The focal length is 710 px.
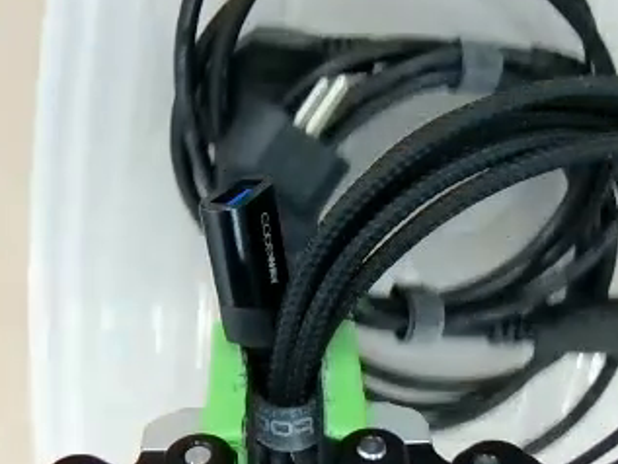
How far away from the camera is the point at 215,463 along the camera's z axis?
10.6 cm

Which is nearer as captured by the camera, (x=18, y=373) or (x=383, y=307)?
(x=383, y=307)

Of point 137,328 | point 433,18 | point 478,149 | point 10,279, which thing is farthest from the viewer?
point 10,279

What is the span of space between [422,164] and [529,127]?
2.3 centimetres

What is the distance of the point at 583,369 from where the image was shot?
269 mm

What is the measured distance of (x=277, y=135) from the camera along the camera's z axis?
189 mm

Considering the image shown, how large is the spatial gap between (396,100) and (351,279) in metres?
0.11

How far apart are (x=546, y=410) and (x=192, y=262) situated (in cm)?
15.8

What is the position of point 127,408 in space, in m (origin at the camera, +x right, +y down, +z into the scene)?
(-0.080, 0.079, 0.301)

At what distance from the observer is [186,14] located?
0.695 feet

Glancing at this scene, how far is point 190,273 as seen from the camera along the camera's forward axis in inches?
10.93

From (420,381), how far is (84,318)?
140mm

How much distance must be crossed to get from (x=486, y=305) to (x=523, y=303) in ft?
0.04

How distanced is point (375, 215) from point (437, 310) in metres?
0.10

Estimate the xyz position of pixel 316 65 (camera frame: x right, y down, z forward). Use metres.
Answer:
(0.003, -0.053, 0.223)

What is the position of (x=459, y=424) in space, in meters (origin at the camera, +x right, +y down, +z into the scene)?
(0.059, 0.076, 0.269)

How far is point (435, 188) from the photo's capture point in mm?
133

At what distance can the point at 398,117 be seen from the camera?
0.856 feet

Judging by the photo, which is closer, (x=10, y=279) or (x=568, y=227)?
(x=568, y=227)

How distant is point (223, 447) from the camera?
0.11m

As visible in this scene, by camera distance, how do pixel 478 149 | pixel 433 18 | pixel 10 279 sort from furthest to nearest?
pixel 10 279, pixel 433 18, pixel 478 149

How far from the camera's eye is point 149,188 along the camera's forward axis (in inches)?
10.57

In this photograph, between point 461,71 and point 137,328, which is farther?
point 137,328
